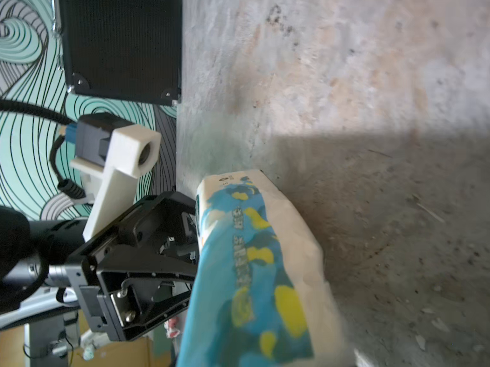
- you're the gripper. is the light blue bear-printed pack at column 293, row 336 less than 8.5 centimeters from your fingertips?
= yes
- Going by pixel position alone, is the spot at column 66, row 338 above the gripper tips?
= no
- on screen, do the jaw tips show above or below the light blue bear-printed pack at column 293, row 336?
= above
